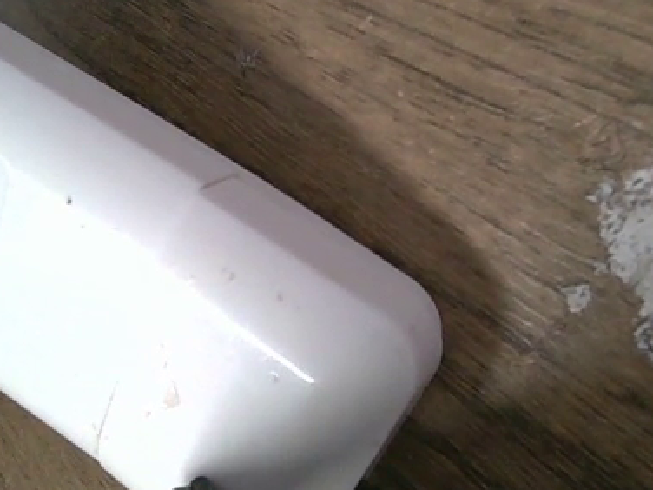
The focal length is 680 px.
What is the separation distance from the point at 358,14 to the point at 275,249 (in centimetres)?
3.4

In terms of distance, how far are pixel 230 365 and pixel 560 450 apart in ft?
0.132

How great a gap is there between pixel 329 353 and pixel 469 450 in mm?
25

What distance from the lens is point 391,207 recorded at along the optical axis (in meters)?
0.091

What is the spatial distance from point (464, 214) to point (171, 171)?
3.8cm

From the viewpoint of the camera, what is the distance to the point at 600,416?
0.248 feet

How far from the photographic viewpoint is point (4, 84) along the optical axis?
95 mm

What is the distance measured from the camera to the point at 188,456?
8.7 centimetres

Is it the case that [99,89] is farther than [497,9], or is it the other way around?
[99,89]

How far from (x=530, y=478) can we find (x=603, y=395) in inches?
0.58

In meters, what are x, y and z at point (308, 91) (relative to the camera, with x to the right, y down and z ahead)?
(-0.003, -0.022, 0.099)

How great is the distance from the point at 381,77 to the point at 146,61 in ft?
0.171

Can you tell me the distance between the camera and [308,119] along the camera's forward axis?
99 mm

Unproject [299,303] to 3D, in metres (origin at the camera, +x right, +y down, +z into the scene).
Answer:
(-0.003, 0.007, 0.079)

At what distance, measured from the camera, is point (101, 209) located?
0.277ft

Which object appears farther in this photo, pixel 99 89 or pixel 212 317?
pixel 99 89

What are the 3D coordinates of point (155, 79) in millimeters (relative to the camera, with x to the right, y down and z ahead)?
(-31, -29, 121)

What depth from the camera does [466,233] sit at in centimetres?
8.4

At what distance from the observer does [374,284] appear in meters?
0.083

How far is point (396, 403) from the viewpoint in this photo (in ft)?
0.262

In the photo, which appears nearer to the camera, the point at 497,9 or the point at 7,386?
the point at 497,9
